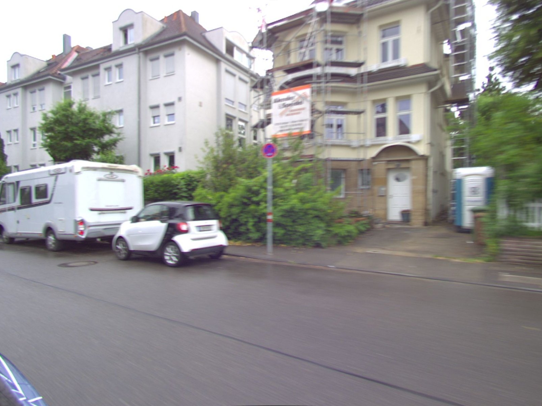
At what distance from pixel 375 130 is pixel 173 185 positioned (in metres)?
9.29

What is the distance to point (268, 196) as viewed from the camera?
10.6 meters

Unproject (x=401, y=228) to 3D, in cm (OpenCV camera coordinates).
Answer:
(522, 99, 1338)

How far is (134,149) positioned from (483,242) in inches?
736

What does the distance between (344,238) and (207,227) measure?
14.7ft

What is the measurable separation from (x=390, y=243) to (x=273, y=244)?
3.56 m

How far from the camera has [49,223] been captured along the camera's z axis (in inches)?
405

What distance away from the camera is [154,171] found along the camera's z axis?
17990 mm

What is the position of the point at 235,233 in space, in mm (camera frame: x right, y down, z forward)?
(-1212, 1023, 11634)

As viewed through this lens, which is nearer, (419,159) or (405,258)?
(405,258)

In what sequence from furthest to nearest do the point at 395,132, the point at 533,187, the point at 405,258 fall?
the point at 395,132 → the point at 405,258 → the point at 533,187

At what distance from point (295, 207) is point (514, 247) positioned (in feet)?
17.7

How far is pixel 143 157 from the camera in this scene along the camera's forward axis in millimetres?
20612

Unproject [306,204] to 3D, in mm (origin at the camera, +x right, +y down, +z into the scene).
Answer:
(1049, 41, 10043)

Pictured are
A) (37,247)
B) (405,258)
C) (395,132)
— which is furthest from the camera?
(395,132)

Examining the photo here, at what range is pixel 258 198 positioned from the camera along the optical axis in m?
10.6

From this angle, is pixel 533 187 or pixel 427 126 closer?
pixel 533 187

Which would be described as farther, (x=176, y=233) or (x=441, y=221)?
(x=441, y=221)

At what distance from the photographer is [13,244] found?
40.0ft

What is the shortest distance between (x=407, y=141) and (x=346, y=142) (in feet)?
8.60

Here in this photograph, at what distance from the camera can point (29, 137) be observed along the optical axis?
27019 mm

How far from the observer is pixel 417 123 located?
14.1 metres

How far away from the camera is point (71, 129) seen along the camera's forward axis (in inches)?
680
